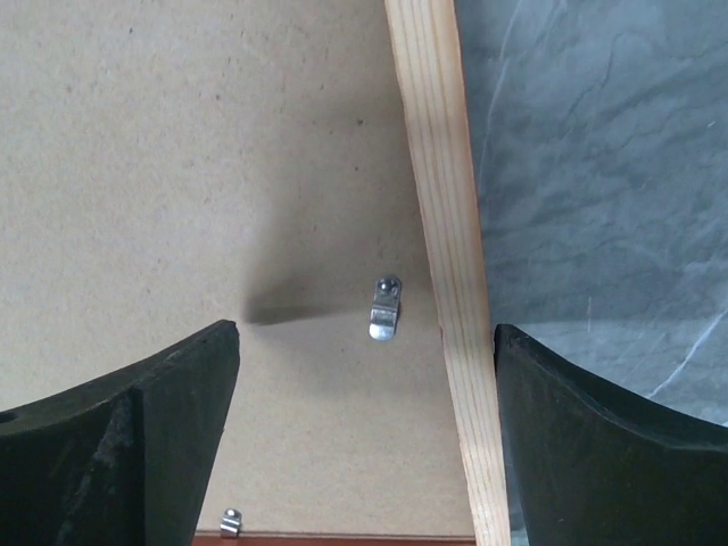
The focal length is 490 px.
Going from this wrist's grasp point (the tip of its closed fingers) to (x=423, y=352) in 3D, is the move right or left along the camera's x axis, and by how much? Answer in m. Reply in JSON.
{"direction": "right", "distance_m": 0.020}

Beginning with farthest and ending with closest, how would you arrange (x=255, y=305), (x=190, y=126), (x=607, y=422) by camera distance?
(x=255, y=305), (x=190, y=126), (x=607, y=422)

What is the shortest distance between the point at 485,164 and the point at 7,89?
0.136 m

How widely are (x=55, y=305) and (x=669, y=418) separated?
0.189 metres

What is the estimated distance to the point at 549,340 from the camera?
15.8 centimetres

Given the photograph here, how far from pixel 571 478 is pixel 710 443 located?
28 millimetres

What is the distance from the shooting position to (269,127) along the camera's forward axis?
135 millimetres

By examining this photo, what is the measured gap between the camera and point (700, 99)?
4.54 inches

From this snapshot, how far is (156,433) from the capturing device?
0.096 metres

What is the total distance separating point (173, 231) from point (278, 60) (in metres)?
0.063

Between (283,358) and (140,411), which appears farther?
(283,358)

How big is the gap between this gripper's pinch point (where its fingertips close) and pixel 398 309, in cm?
1.5

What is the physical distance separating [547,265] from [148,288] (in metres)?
0.129

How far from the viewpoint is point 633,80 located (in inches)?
4.55

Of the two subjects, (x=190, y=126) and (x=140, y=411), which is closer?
(x=140, y=411)

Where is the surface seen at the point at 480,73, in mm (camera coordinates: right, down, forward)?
(29, -50, 121)

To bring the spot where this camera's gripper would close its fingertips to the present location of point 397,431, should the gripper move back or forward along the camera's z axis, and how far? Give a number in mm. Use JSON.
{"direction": "forward", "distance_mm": 35}

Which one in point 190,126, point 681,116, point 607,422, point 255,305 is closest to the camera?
point 607,422

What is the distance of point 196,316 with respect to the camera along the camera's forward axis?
0.172 m

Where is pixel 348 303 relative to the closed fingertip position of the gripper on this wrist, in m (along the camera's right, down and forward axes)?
(-0.005, -0.008, 0.010)

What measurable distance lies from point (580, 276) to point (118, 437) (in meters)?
0.125

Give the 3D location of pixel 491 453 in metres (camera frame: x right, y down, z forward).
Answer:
(0.043, 0.061, 0.164)

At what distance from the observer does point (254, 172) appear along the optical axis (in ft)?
0.466

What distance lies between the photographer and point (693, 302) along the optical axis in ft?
0.468

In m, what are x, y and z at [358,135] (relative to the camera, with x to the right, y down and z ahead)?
(-0.001, -0.037, 0.132)

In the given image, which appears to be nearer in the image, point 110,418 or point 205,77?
point 110,418

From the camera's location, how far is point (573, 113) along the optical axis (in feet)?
0.399
